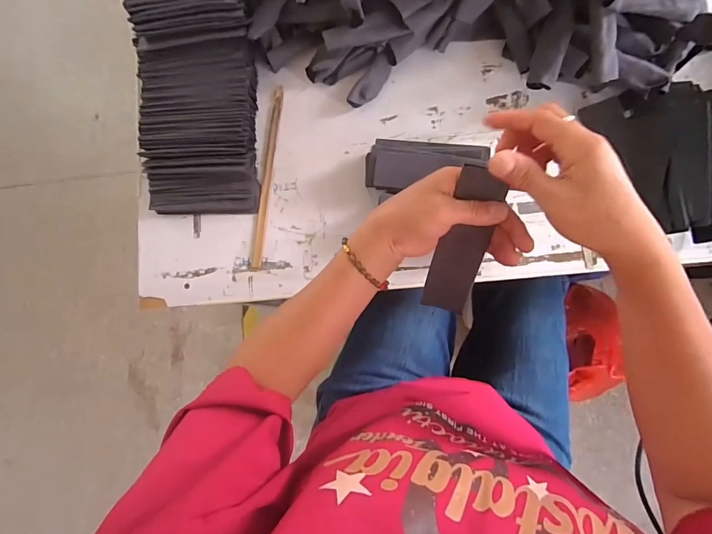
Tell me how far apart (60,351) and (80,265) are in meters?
0.337

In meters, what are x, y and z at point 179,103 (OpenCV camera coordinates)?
(-0.248, -0.230, 0.551)

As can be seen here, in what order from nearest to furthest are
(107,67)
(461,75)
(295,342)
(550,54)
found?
(295,342) < (550,54) < (461,75) < (107,67)

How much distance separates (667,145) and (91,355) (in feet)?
5.697

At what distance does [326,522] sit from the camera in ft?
0.794

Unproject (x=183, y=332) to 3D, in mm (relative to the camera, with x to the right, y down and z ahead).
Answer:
(-602, 228, 1365)

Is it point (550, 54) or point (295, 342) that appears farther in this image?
point (550, 54)

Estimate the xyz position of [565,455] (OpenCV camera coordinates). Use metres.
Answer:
(0.294, 0.266, 0.551)

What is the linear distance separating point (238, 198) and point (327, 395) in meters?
0.320

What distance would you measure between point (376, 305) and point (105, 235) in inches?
48.60

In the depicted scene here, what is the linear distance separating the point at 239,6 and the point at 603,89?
514 millimetres

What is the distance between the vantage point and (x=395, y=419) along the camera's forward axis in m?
0.374

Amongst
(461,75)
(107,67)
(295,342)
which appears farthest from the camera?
(107,67)

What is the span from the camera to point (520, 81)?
0.557 m

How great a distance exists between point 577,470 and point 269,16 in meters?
1.377

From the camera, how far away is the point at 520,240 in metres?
0.339

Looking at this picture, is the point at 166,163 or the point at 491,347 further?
the point at 491,347

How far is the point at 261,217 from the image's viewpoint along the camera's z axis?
1.846 ft

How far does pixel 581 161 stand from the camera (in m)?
0.282

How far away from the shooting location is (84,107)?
1.326 metres

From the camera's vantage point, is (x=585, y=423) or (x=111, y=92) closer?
(x=585, y=423)

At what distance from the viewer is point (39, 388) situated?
1506mm

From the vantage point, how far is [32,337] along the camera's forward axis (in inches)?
58.55
